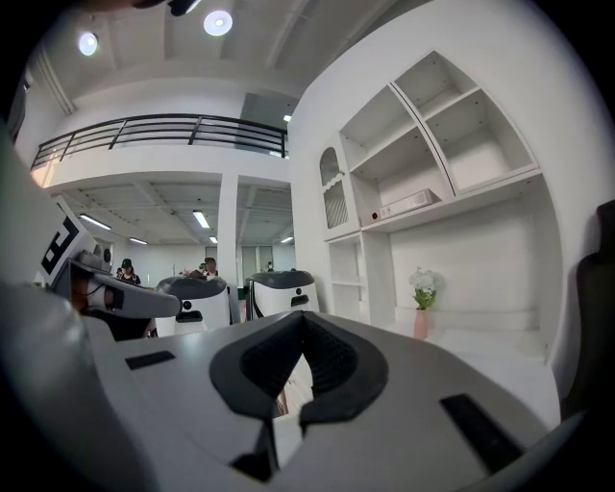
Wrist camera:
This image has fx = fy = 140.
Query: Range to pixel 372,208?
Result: 750 mm
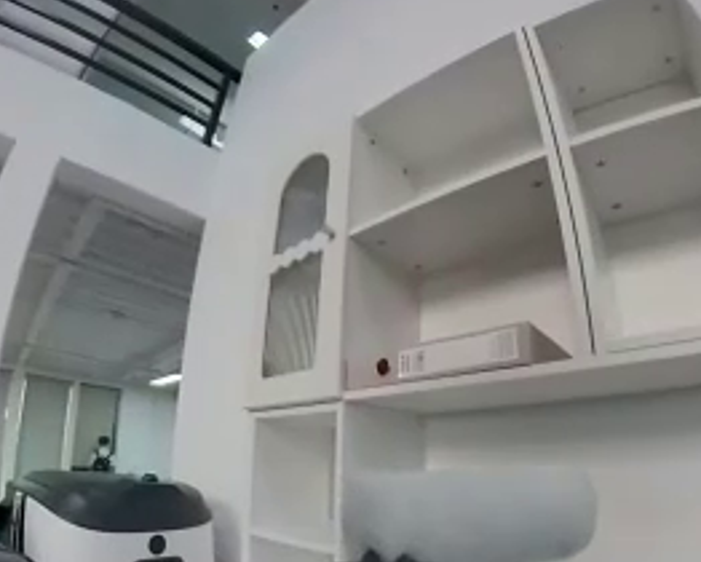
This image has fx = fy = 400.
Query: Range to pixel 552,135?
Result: 572 mm
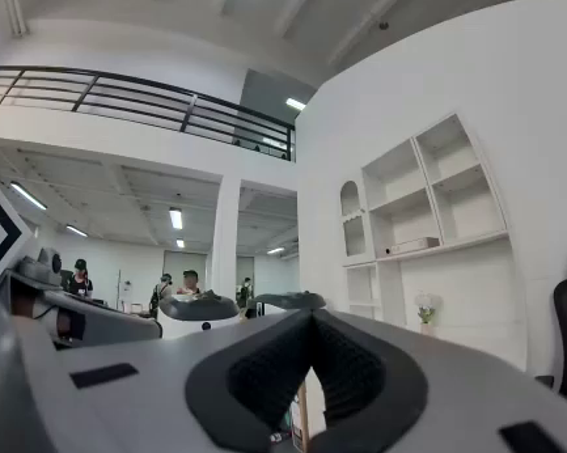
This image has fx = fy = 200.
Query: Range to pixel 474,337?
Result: 677 mm
